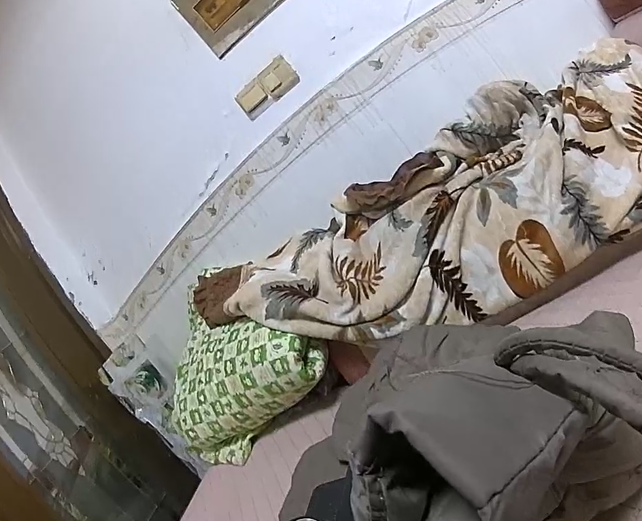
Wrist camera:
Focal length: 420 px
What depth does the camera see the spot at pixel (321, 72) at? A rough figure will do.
Estimated at 97 centimeters.

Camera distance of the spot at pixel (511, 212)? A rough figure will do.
I'd say 65 centimeters.

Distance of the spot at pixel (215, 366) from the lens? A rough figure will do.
Roughly 91 centimeters.

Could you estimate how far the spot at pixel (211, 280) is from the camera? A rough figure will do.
About 109 centimeters.

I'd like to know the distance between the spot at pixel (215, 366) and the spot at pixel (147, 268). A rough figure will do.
About 58 centimeters.

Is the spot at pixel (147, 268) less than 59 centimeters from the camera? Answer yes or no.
No

